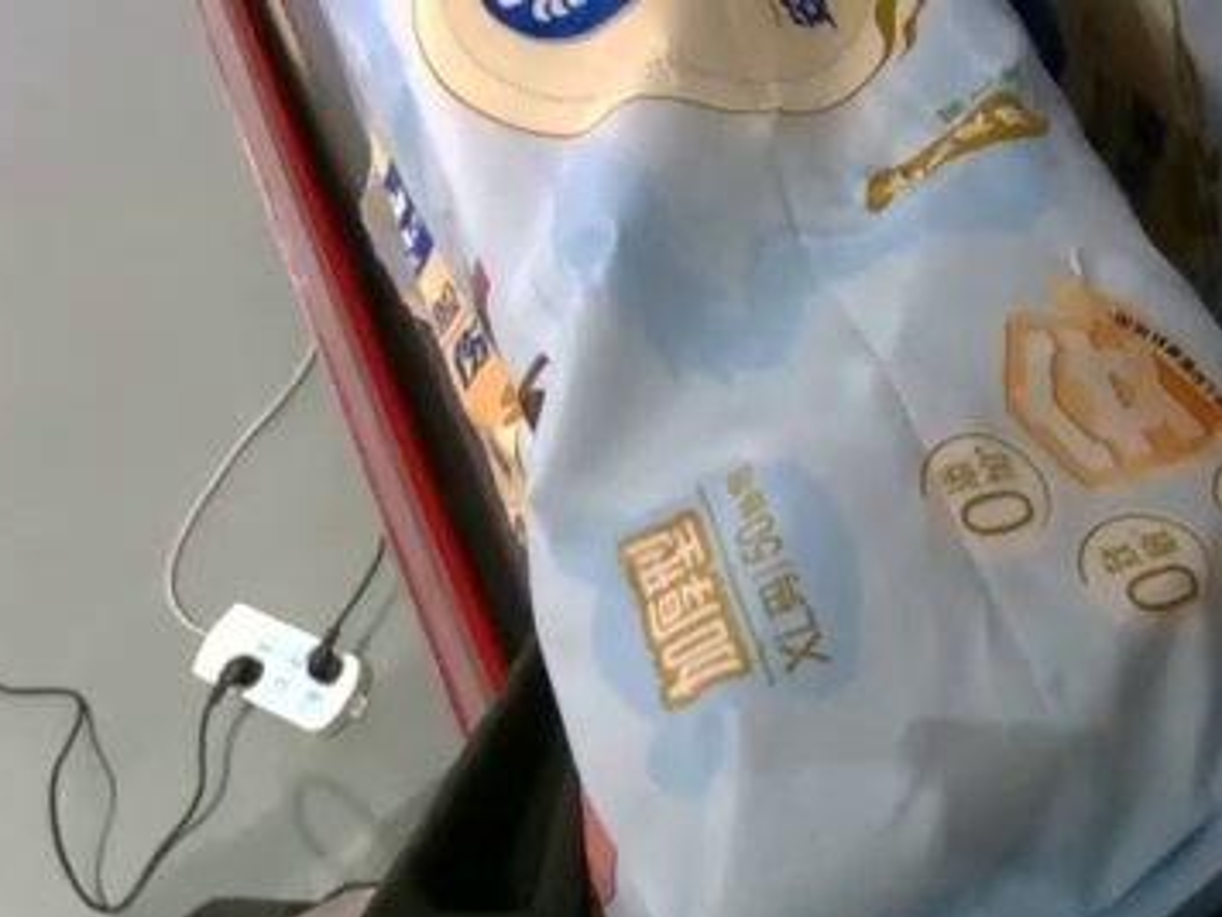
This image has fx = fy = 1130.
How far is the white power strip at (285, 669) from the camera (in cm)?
120.9
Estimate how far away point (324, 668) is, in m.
1.210
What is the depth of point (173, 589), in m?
1.274
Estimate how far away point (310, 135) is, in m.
0.275
